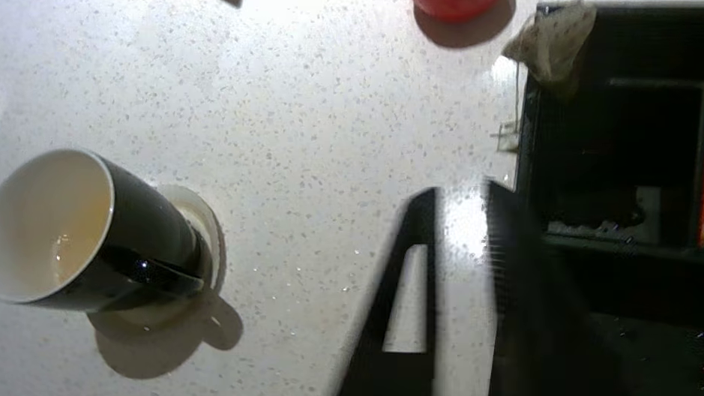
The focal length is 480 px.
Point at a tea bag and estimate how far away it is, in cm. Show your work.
Pixel: (552, 35)
Edges: (534, 76), (588, 3)
Size in the image = √((588 − 534)² + (76 − 3)²) = 91 px
Real size ≈ 3.9 cm
Distance from the camera = focal length × real size / size in the image = 480 × 3.9 / 91 = 20.6 cm
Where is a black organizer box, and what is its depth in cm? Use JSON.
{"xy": [672, 58], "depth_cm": 23.8}
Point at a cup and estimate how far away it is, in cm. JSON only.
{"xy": [82, 240], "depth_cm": 29.5}
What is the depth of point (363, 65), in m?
0.361
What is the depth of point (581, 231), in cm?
27.7
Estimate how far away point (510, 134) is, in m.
0.318
